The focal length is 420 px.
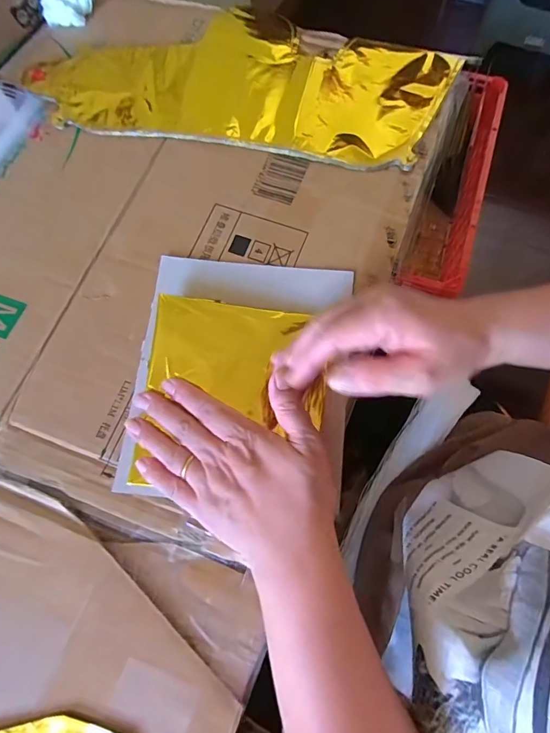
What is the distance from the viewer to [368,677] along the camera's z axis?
0.223 meters

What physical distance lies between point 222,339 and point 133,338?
78 millimetres

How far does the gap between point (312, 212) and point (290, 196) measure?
26 mm

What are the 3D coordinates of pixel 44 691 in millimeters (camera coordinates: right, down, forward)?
(-143, 202, 274)

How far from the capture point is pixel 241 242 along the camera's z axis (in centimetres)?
36.4

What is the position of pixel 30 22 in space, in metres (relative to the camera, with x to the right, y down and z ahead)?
(-0.270, -0.382, 0.460)

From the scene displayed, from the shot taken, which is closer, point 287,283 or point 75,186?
point 287,283

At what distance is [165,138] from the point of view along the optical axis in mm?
398

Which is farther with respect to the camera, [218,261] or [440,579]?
[218,261]

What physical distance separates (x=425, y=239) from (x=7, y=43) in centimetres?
65.9

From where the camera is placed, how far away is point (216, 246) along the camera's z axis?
0.363m

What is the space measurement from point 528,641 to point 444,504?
161mm

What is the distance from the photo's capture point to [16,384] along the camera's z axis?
339 mm

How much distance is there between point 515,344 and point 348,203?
0.195 meters

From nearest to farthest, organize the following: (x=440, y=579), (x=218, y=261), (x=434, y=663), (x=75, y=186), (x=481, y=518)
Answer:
1. (x=434, y=663)
2. (x=440, y=579)
3. (x=481, y=518)
4. (x=218, y=261)
5. (x=75, y=186)

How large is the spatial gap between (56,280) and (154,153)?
15.1cm

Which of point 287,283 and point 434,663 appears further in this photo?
point 287,283

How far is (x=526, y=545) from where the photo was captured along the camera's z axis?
221mm

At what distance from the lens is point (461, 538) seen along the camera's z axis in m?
0.299

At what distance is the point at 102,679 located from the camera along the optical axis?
10.74 inches

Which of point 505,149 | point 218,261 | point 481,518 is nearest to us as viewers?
point 481,518

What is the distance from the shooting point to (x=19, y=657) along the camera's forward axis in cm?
27.9

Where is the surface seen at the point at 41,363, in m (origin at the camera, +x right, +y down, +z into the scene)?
(-0.187, -0.003, 0.344)
